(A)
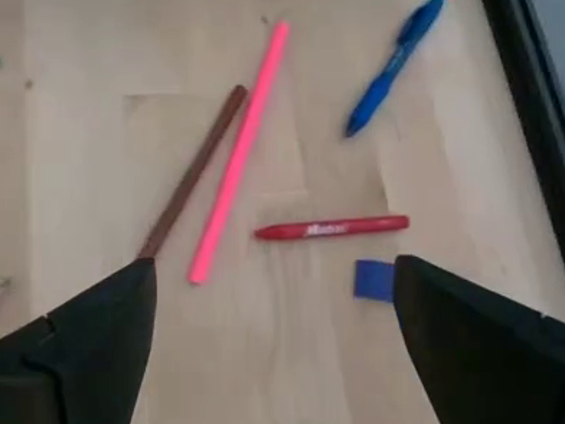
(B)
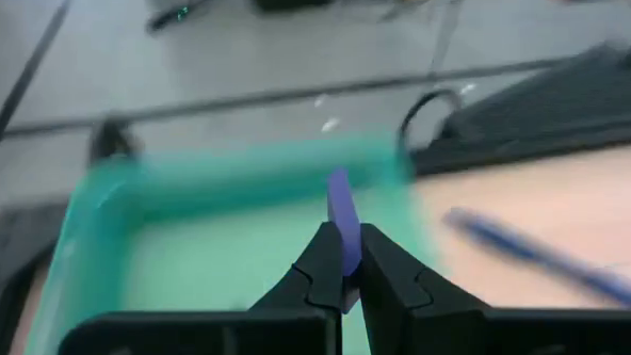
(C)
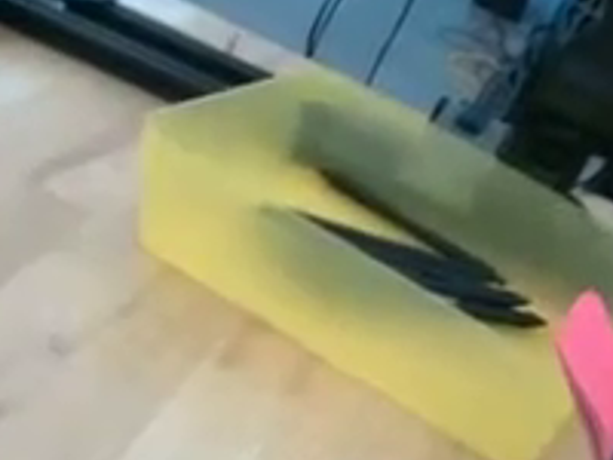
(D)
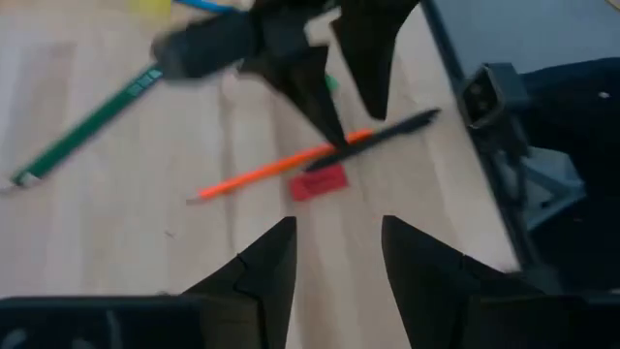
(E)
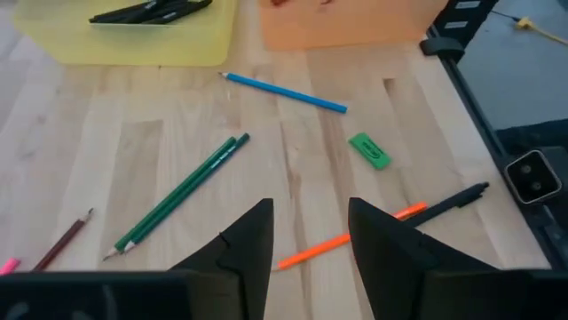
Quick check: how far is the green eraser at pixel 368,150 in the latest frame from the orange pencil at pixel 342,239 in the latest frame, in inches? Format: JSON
{"result_in": 4.2}
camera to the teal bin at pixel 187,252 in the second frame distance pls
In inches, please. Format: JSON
{"result_in": 9.5}
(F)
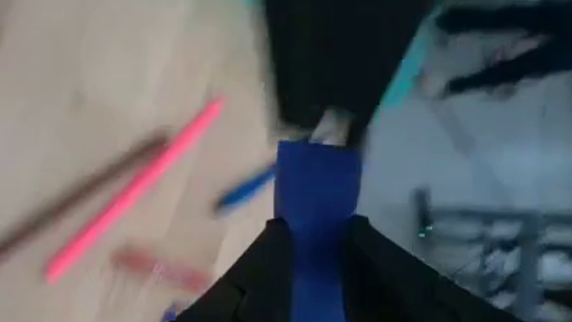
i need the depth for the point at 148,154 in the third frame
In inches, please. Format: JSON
{"result_in": 20.2}
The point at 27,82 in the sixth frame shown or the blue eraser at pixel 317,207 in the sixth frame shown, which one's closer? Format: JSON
{"result": "blue eraser at pixel 317,207 in the sixth frame shown"}
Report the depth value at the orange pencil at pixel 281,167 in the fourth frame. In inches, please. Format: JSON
{"result_in": 10.8}
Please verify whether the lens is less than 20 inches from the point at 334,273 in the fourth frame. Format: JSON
{"result": true}
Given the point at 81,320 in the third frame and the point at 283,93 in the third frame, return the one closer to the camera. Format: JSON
{"result": "point at 81,320 in the third frame"}
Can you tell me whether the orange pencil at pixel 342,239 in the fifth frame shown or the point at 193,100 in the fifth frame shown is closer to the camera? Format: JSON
{"result": "orange pencil at pixel 342,239 in the fifth frame shown"}
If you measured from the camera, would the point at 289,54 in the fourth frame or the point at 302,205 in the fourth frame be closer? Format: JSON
{"result": "point at 289,54 in the fourth frame"}
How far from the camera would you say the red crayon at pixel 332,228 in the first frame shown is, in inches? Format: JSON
{"result_in": 9.8}
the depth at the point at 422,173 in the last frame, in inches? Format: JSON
{"result_in": 104.2}
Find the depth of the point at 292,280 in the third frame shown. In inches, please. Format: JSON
{"result_in": 19.4}
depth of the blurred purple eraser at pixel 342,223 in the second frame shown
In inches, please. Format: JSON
{"result_in": 4.0}
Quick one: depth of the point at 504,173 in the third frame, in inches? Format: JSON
{"result_in": 24.4}
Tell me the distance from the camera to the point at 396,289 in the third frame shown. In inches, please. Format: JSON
{"result_in": 18.4}
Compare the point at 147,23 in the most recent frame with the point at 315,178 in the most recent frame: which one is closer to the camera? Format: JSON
{"result": "point at 315,178 in the most recent frame"}
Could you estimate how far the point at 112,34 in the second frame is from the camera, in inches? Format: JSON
{"result_in": 81.7}
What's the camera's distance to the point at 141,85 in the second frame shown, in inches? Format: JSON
{"result_in": 69.6}
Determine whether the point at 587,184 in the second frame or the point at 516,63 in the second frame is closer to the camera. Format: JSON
{"result": "point at 587,184 in the second frame"}
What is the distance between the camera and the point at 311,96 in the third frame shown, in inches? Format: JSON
{"result_in": 25.8}
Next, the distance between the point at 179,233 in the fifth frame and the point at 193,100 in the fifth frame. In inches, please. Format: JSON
{"result_in": 6.6}
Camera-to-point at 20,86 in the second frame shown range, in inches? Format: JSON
{"result_in": 69.8}
